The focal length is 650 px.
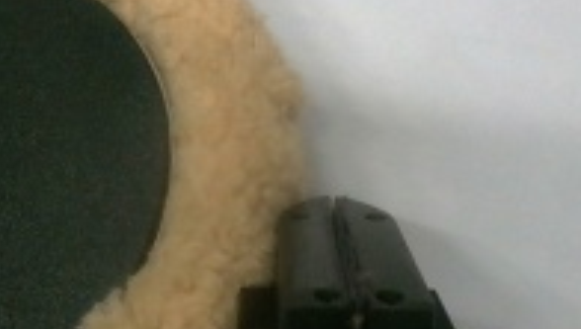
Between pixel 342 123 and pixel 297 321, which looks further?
pixel 342 123

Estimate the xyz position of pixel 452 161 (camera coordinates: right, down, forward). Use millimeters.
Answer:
(31, 0, 127)

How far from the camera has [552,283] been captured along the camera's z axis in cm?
11.5

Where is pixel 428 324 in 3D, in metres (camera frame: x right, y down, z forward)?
(0.016, 0.019, 0.076)

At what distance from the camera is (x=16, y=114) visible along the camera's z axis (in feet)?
0.408

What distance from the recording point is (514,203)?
123 millimetres

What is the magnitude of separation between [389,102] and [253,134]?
37mm

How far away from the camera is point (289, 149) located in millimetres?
111

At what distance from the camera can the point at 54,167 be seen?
4.54 inches

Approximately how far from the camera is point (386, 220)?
0.115m

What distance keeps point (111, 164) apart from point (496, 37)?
3.35 inches

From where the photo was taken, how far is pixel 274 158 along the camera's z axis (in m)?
0.108

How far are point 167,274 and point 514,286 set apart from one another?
61 mm

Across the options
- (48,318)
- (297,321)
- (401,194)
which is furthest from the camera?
(401,194)

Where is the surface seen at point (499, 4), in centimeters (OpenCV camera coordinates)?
(4.6, -3.5, 14.6)

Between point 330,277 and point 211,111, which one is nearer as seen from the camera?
point 330,277

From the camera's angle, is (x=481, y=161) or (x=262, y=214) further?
(x=481, y=161)

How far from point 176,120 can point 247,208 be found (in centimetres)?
2.4

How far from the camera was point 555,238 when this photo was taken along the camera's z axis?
119 mm

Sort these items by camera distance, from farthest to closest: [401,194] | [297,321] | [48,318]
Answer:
[401,194]
[48,318]
[297,321]

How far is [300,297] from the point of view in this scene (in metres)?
0.078

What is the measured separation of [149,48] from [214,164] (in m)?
0.034

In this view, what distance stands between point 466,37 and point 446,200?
0.130 feet
